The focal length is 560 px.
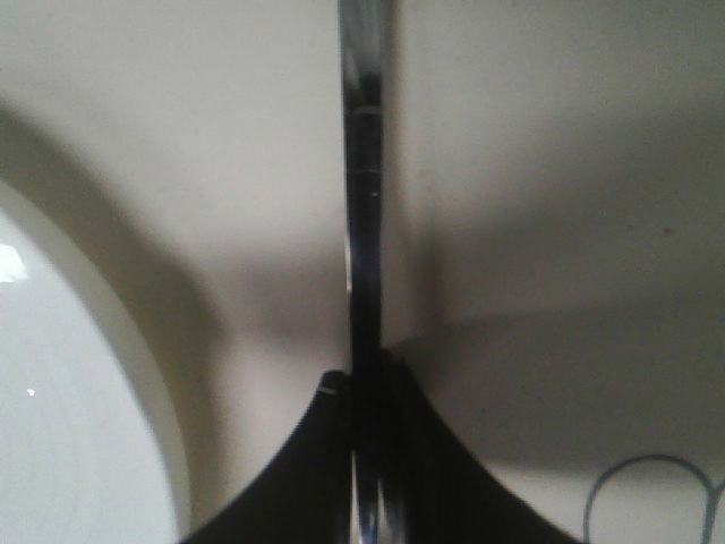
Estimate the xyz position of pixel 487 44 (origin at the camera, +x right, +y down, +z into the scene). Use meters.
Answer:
(0.024, -0.040, 0.105)

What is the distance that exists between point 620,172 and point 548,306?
2.9cm

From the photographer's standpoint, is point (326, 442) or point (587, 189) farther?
point (587, 189)

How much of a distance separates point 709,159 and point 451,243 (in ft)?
0.160

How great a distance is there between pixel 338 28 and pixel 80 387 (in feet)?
0.343

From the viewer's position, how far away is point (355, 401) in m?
0.122

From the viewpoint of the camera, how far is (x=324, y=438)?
85 millimetres

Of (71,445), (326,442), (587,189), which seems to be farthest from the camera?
(71,445)

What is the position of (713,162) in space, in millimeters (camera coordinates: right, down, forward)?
(64, -17, 102)

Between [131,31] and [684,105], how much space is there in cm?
11.0

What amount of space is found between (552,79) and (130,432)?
0.404 feet

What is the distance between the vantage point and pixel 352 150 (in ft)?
0.366

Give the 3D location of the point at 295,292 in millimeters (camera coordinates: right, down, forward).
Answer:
(-15, 8, 126)

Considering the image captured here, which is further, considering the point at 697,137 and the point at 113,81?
the point at 113,81

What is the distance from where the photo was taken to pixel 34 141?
12.9cm

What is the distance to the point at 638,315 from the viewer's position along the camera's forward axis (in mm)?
111

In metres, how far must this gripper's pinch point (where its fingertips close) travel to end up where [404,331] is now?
0.018

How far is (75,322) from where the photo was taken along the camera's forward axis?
132 mm

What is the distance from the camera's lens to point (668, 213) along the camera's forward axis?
0.106 meters

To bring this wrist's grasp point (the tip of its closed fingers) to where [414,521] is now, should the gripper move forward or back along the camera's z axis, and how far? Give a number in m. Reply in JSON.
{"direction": "back", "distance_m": 0.052}

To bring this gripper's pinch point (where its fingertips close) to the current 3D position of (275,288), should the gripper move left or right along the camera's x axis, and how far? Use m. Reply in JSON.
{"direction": "left", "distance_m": 0.022}

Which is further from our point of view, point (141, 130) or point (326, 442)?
point (141, 130)

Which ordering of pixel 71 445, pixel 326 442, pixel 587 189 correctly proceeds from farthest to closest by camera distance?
pixel 71 445 > pixel 587 189 > pixel 326 442

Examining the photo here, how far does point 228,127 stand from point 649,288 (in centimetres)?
9.2

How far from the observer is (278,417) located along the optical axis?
0.444ft

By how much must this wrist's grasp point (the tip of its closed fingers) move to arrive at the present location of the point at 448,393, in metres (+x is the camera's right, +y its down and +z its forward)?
(0.017, -0.002, 0.008)

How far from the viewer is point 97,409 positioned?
140 millimetres
